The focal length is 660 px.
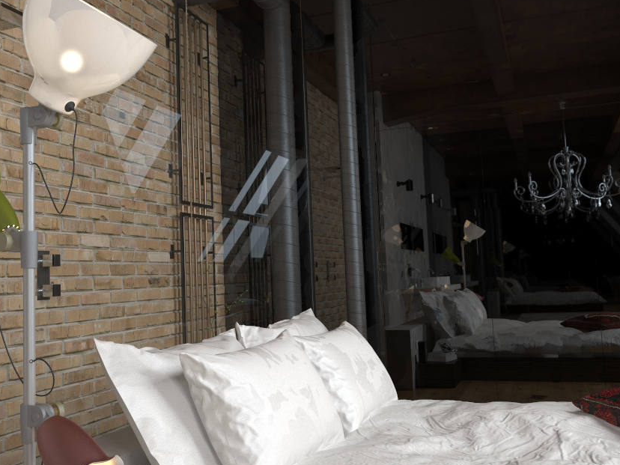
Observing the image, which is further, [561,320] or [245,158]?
[561,320]

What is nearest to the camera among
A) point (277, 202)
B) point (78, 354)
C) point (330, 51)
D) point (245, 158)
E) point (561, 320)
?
point (78, 354)

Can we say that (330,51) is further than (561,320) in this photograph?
Yes

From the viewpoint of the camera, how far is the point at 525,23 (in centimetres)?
450

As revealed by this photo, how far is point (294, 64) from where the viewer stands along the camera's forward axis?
3.92 m

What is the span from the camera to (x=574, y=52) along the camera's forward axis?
4384 mm

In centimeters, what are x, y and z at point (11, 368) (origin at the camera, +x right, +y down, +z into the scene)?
(-78, 36, 174)

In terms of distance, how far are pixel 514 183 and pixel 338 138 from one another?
48.7 inches

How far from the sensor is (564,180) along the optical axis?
4.37 meters

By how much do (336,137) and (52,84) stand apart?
372cm

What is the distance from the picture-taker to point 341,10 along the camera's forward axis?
15.4ft

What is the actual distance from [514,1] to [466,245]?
1.71 meters

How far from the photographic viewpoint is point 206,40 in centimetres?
288

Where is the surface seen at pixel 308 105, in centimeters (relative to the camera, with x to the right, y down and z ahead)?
(-1, -96, 501)

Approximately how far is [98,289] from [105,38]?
107cm

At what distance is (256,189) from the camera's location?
329 centimetres

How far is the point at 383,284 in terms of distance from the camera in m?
4.74

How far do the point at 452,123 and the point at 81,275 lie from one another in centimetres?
323

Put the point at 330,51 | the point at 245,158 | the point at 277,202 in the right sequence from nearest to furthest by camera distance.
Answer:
1. the point at 245,158
2. the point at 277,202
3. the point at 330,51

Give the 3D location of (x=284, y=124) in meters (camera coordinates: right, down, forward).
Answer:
(-0.14, -0.61, 3.71)

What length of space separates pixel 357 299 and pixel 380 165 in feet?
3.24

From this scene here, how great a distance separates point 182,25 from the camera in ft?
8.83

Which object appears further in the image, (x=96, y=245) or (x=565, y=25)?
(x=565, y=25)
